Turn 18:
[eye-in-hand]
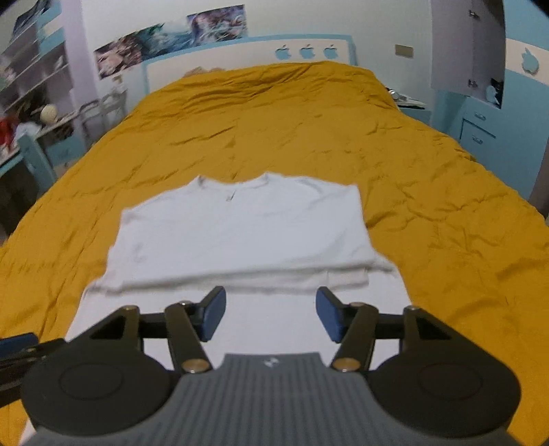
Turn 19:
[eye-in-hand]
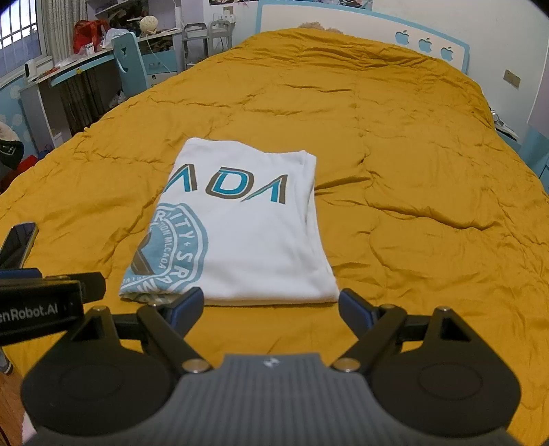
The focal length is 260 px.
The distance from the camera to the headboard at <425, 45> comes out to 47.2 inches.
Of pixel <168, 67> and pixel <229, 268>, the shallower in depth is pixel <229, 268>.
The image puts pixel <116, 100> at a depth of 79.9 inches.
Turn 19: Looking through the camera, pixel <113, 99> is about 80.9 inches away.
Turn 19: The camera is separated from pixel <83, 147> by 20.0 inches.
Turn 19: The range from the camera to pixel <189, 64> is 59.8 inches.
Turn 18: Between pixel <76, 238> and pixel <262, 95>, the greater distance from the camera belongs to pixel <262, 95>.
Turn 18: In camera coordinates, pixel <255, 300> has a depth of 13.3 inches.
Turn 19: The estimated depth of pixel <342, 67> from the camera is 46.4 inches.
